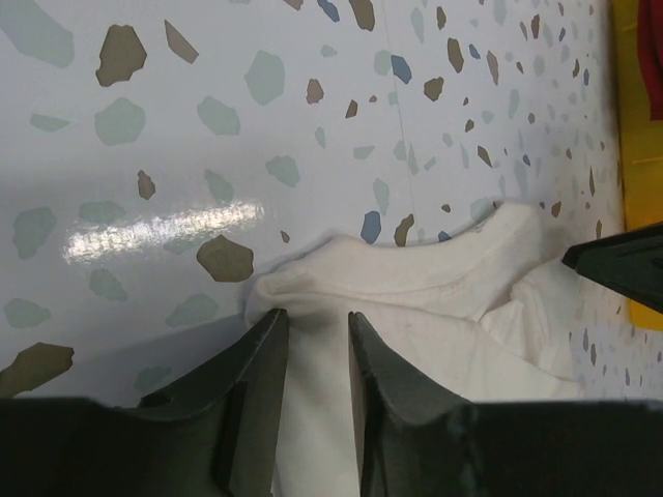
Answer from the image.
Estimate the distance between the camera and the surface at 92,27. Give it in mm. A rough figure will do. 115 millimeters.
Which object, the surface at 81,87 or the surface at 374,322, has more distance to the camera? The surface at 374,322.
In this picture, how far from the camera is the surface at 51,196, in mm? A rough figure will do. 109 millimeters.
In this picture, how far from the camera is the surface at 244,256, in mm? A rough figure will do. 145 millimeters.
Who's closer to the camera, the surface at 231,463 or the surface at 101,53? The surface at 231,463.
